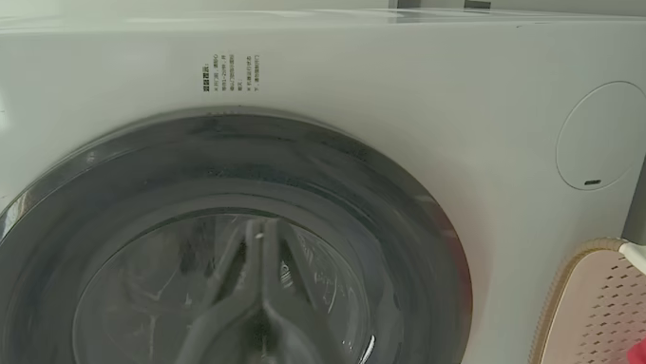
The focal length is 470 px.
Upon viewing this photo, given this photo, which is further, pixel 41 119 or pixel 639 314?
pixel 639 314

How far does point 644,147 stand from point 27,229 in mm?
589

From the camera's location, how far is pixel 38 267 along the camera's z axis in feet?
1.263

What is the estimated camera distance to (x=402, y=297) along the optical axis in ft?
1.521

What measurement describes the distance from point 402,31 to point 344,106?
77mm

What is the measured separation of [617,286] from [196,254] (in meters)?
0.413

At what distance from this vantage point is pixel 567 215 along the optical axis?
506mm

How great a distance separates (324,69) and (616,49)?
0.896 ft

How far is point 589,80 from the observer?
46.2cm

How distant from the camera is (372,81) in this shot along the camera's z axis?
41.8 centimetres

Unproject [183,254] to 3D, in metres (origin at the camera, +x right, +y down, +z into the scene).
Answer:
(-0.139, 0.071, 0.454)

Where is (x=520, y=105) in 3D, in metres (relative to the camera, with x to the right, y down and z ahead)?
(0.180, -0.070, 0.455)

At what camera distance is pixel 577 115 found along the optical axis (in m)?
0.471

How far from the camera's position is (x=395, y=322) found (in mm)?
475

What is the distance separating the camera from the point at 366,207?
0.426 meters

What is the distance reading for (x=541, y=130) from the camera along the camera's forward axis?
0.468 m

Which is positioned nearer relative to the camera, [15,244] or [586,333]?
[15,244]

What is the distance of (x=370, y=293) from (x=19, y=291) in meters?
0.326

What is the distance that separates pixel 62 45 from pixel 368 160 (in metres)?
0.259

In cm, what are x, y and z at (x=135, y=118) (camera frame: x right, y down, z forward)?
(-15.5, -5.3, 38.0)
